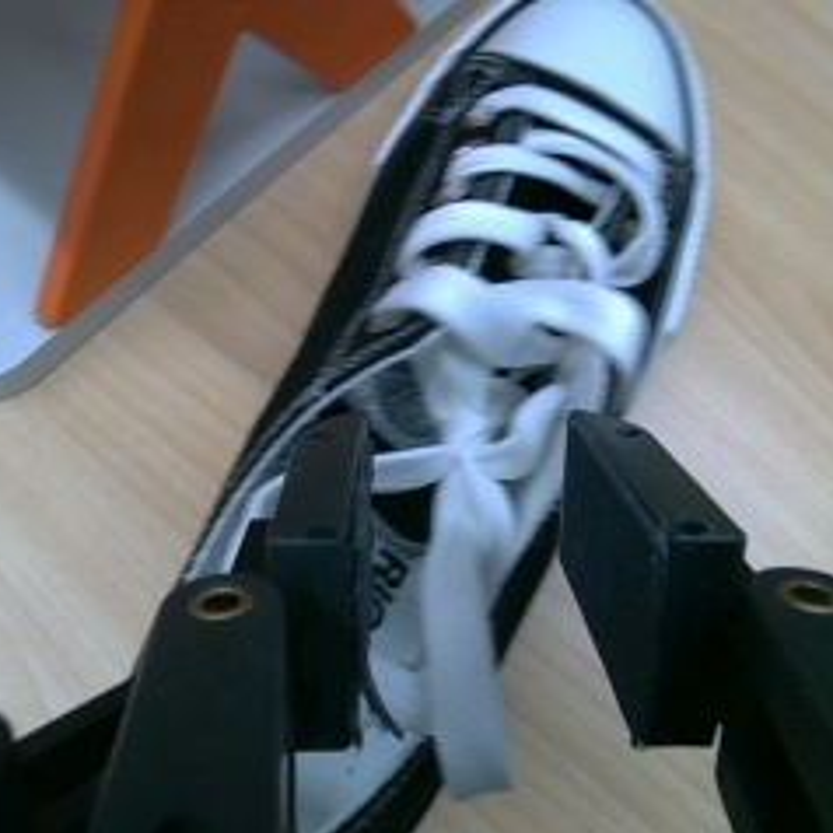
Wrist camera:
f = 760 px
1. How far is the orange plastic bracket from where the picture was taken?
approximately 15.6 cm
